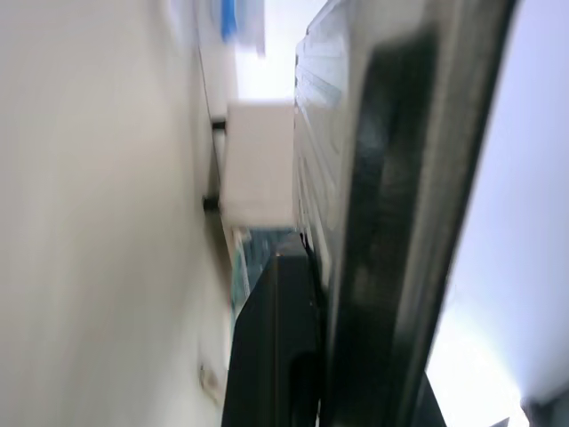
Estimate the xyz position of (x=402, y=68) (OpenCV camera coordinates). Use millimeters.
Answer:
(16, -20, 48)

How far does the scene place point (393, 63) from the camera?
0.049 meters

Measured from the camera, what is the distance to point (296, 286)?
6.5 centimetres

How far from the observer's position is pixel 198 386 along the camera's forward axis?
277 mm

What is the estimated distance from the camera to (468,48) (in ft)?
0.144

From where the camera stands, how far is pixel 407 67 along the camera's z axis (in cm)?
4.7

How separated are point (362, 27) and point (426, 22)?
0.014 m

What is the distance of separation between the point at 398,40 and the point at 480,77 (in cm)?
1.2

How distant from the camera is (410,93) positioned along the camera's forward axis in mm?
47

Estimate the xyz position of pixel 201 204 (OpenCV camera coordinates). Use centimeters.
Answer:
(-6.8, -0.9, 29.0)

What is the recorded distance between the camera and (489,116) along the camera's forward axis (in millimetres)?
47

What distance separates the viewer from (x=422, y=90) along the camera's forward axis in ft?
0.153

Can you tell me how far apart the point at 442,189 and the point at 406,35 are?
2.2 centimetres

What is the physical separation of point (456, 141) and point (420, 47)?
0.53 inches

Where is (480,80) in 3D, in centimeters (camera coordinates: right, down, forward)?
(2.5, -1.7, 4.5)

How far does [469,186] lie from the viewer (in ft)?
0.163
